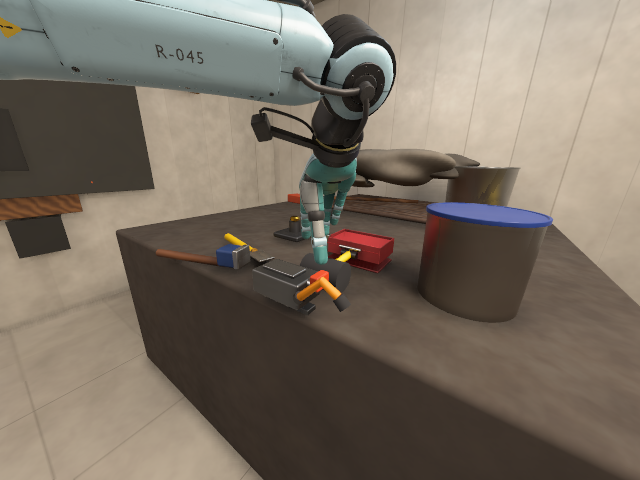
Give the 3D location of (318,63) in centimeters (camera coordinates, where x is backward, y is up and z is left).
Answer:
(-20.9, 15.6, 0.1)

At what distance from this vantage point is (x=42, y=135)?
1395 mm

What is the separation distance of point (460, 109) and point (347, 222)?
1.391 meters

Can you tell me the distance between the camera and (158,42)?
17.2cm

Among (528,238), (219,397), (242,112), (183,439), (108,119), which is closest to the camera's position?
(528,238)

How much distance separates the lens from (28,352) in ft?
4.290

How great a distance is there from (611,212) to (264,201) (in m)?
2.966

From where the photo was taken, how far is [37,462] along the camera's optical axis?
835mm

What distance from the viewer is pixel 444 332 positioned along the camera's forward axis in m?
0.449

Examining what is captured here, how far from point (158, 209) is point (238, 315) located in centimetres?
188.6

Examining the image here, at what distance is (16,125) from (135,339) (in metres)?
1.363

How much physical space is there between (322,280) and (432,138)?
2035mm

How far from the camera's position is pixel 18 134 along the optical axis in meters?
1.325

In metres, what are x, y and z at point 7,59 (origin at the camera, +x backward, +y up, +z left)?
(-0.158, 0.120, 0.208)

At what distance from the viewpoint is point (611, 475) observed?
10.08 inches

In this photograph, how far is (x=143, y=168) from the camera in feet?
6.005

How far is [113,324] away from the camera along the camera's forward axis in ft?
5.061

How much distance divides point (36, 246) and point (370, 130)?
101.48 inches

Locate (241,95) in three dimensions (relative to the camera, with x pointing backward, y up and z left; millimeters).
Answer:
(-220, 134, 73)

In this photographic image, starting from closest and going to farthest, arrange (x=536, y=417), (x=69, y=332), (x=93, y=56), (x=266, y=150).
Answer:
1. (x=93, y=56)
2. (x=536, y=417)
3. (x=69, y=332)
4. (x=266, y=150)

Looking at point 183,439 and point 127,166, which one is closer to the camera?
point 183,439

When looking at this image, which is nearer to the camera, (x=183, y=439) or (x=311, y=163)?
(x=311, y=163)

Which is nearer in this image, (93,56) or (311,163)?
(93,56)
